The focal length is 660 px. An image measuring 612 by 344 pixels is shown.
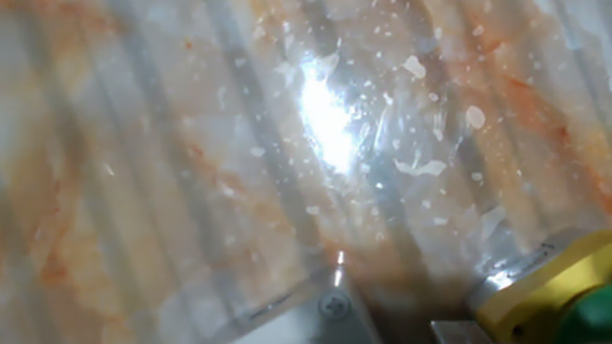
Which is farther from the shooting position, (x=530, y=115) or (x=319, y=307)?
(x=530, y=115)

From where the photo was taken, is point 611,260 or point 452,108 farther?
point 452,108

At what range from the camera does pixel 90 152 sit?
0.34m

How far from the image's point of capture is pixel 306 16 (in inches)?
13.14

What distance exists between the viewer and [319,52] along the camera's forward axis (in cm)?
33.3

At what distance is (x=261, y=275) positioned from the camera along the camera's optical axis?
33.0 cm

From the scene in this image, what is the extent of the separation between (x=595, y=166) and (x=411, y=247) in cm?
10.0

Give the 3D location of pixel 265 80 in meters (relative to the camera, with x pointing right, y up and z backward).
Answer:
(-0.020, 0.046, -0.334)

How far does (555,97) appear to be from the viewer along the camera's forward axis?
326 mm

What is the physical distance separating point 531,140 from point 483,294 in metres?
0.08

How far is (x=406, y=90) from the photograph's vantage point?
0.33 metres

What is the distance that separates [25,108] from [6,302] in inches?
3.79

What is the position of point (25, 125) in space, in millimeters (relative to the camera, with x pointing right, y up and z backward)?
(-138, 23, -340)

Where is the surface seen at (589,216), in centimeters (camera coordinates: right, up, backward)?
(14.0, -2.2, -32.3)

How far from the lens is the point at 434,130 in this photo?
1.077 ft

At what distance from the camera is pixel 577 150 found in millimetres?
324

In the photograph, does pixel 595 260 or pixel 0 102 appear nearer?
pixel 595 260

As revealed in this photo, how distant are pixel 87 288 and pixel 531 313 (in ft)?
0.69

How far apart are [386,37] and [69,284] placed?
0.652 feet

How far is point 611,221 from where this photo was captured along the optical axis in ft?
1.06

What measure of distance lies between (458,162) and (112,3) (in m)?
0.19
